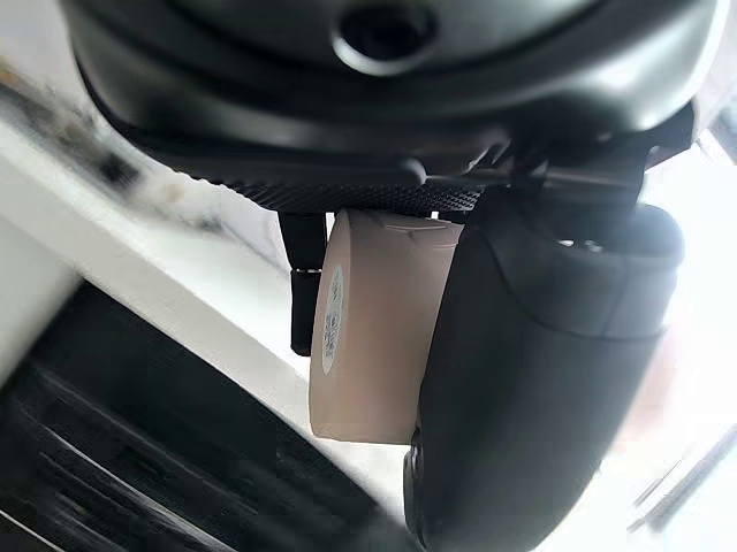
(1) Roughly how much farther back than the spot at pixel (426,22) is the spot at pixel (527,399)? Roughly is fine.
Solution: 2 centimeters
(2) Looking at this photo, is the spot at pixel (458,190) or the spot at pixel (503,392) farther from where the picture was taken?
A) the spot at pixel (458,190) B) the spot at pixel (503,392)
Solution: A)
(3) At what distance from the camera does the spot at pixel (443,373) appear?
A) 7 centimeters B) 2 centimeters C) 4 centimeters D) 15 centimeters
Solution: A)
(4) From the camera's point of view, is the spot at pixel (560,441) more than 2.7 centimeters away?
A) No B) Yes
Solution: B)
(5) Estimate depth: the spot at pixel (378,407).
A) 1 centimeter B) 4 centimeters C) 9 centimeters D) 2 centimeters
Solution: C)
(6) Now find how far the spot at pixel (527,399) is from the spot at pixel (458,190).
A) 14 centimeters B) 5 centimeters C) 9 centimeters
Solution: B)
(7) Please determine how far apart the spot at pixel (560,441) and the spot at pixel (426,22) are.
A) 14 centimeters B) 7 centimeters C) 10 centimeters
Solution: B)
